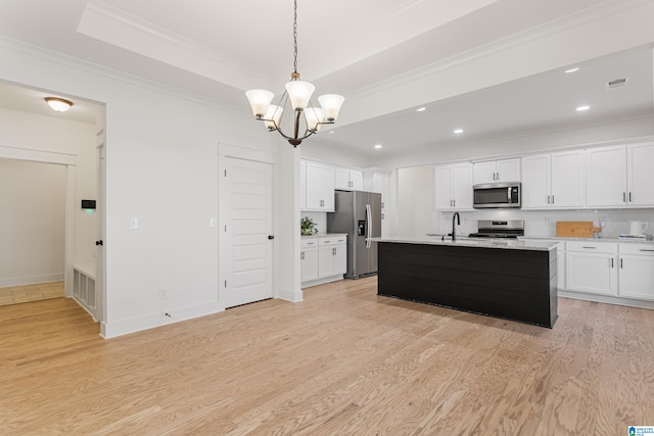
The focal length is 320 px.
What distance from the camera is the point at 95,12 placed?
2.73 meters

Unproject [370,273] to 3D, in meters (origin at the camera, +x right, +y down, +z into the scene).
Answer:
(0.90, 1.15, 6.71)

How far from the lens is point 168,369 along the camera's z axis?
2.61 metres

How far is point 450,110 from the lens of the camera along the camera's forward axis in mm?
4508

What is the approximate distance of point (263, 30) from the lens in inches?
120

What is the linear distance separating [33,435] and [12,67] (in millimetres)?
2948

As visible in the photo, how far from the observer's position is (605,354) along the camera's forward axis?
9.18 ft

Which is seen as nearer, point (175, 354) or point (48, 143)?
point (175, 354)

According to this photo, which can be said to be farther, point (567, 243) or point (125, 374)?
point (567, 243)

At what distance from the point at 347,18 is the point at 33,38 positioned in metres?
2.73

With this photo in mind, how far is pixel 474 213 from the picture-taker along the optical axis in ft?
20.7

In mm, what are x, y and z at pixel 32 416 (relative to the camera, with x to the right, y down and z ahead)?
(-1827, 1229, 2002)

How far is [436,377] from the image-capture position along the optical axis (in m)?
2.45

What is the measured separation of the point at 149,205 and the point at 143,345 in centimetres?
147

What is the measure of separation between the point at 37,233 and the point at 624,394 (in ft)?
27.8

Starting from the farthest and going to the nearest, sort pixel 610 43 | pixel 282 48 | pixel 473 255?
pixel 473 255 → pixel 282 48 → pixel 610 43

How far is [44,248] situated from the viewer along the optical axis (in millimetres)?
6121

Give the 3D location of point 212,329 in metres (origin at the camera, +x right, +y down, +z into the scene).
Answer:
(-1.26, 1.22, 3.53)

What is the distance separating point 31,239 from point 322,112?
6.56 m

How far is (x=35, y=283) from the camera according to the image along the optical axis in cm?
599

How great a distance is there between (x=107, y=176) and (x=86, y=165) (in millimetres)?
2439

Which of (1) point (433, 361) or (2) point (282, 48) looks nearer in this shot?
(1) point (433, 361)

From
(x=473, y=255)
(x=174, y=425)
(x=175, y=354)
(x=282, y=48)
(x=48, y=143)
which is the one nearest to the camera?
(x=174, y=425)
